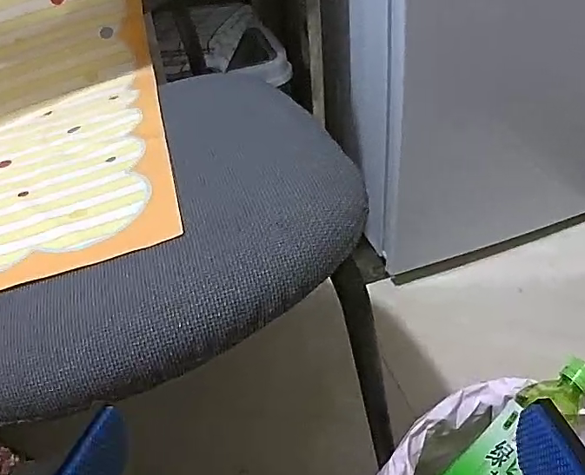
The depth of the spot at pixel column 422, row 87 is 67.2 cm.
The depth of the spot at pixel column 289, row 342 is 84.3 cm.
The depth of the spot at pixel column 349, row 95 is 85.0 cm.
